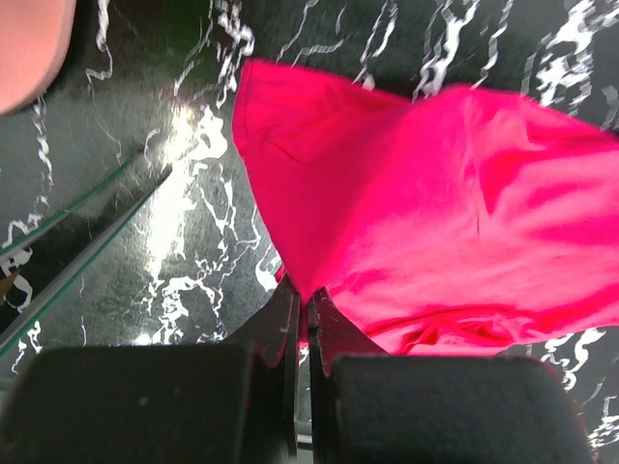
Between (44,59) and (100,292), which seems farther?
(100,292)

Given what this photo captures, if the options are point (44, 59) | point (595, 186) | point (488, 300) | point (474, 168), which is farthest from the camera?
point (488, 300)

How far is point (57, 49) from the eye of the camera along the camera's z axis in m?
0.25

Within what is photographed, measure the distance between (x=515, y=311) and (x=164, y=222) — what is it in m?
0.35

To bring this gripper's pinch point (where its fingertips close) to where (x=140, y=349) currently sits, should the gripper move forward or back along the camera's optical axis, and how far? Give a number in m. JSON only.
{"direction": "back", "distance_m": 0.115}

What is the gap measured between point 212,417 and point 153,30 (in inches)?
12.07

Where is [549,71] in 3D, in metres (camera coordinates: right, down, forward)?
(0.199, -0.137, 0.311)

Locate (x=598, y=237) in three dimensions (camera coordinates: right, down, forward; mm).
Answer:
(263, 2, 342)

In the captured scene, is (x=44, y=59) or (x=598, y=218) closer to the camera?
(x=44, y=59)

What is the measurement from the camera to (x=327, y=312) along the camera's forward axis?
4.00 inches

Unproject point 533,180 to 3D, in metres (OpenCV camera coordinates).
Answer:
(0.189, -0.047, 0.318)

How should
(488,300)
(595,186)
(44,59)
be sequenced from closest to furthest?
(44,59) < (595,186) < (488,300)

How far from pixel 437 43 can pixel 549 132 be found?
0.12 metres

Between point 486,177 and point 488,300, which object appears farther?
point 488,300

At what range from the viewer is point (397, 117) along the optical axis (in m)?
0.28

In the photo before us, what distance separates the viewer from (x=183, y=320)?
366 millimetres

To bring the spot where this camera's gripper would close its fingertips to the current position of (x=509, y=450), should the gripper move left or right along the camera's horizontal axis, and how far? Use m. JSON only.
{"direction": "right", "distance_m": 0.017}

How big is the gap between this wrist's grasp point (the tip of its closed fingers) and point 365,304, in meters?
0.22

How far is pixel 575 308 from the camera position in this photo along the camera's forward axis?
390 mm

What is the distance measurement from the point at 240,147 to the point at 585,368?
1.591 feet

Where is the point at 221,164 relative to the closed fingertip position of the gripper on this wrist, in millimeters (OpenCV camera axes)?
(-72, -78, 163)

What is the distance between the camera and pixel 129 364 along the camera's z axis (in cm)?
3.3

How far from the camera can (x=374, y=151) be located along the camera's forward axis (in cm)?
26.5

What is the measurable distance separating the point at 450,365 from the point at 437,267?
0.33 meters

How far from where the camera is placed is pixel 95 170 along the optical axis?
0.30 metres

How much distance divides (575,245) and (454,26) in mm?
222

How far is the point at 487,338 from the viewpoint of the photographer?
0.38 m
